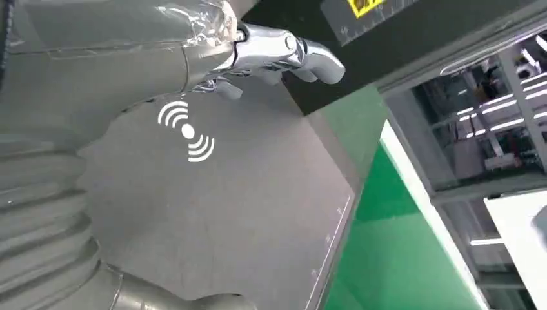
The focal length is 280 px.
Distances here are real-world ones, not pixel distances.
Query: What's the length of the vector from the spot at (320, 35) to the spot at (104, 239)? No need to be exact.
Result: 27 centimetres
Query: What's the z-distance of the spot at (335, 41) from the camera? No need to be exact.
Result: 29 centimetres
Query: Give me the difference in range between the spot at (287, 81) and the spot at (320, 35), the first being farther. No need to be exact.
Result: 5 centimetres
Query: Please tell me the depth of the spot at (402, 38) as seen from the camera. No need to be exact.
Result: 27 centimetres
